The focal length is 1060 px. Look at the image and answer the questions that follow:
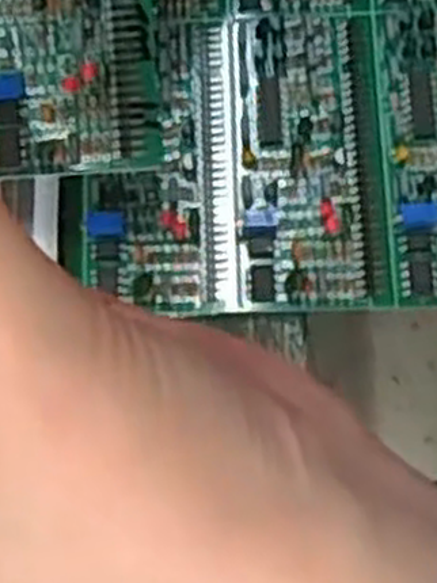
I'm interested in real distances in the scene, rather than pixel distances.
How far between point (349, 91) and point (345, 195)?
0.099ft

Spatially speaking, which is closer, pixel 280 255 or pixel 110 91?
pixel 110 91

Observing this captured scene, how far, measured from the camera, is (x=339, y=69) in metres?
0.292

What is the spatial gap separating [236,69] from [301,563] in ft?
0.537

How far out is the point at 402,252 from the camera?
282mm

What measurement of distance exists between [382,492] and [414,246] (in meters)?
0.113

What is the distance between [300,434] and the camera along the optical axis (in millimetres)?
173

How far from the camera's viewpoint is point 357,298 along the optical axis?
28.0 cm

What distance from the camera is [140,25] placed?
9.52 inches

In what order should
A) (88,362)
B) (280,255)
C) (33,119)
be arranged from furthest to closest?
(280,255)
(33,119)
(88,362)

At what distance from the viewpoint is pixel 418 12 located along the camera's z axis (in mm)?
294

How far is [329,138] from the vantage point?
28.9cm

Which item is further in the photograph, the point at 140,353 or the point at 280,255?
the point at 280,255

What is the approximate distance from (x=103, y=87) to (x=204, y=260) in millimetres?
60

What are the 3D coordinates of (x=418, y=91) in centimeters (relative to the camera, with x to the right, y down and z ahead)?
(5.5, -5.5, 29.1)

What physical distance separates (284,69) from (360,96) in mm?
22

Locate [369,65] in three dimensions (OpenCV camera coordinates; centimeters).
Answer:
(4.2, -6.3, 29.3)

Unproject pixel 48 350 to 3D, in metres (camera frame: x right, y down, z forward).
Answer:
(-0.024, 0.008, 0.151)

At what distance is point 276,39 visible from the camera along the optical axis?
0.963 ft

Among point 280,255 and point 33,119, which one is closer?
point 33,119

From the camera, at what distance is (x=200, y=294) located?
0.279 m

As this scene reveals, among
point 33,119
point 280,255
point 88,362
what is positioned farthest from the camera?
point 280,255
